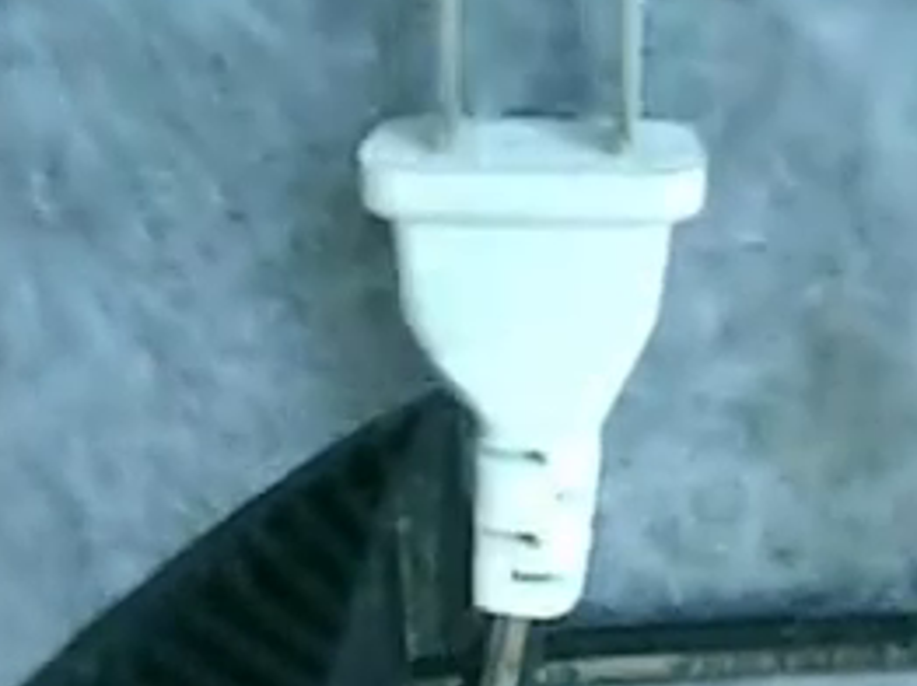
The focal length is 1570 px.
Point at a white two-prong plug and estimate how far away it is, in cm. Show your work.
Position in the image: (526, 250)
Opposite edges: (404, 312), (671, 239)
Size in the image = sqrt((671 - 404)**2 + (312 - 239)**2) = 277 px
True size ~ 1.9 cm
Distance = focal length * true size / size in the image = 1570 * 1.9 / 277 = 10.8 cm
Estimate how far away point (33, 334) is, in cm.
11.9
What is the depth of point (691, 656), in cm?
12.8
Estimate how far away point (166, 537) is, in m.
0.125
